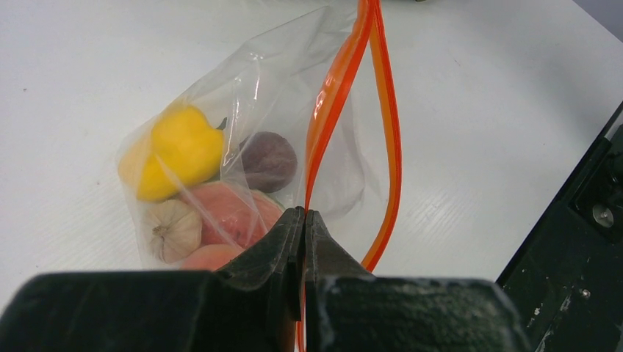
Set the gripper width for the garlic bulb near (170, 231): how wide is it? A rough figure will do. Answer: ~56 millimeters
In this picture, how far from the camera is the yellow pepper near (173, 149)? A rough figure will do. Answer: ~272 millimeters
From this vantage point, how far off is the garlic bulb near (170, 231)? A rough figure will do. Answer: ~276 millimeters
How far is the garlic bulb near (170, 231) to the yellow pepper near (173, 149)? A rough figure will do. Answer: ~71 millimeters
